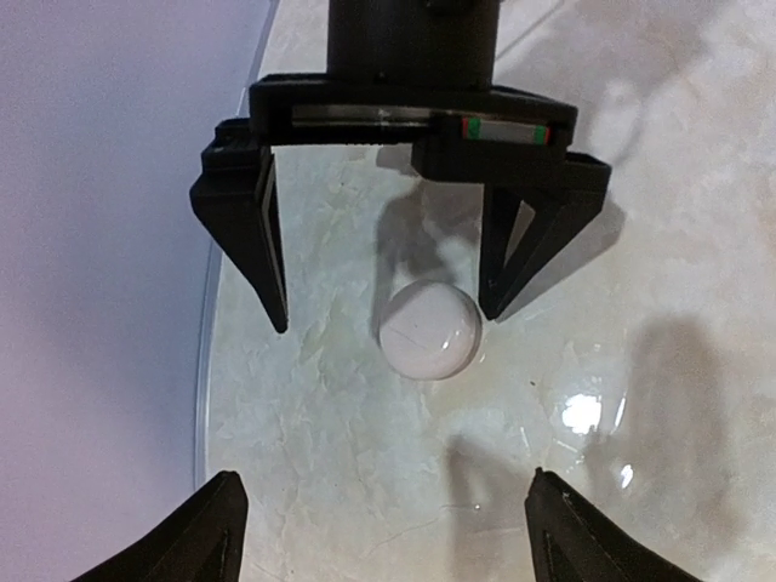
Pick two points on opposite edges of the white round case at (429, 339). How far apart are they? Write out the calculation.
Real size ≈ 4.9 cm
Endpoints: (426, 379), (434, 282)
Size in pixels = √((434 - 426)² + (379 - 282)²) = 97 px
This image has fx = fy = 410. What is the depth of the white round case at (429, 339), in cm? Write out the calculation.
Distance from the camera = focal length × real size / size in pixels = 410 × 4.9 / 97 = 20.7 cm
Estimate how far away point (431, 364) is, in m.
0.193
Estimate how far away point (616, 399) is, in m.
0.157
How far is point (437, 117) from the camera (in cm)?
10.8
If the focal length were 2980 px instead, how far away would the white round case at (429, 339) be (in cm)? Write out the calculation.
Distance from the camera = focal length × real size / size in pixels = 2980 × 4.9 / 97 = 150.5 cm
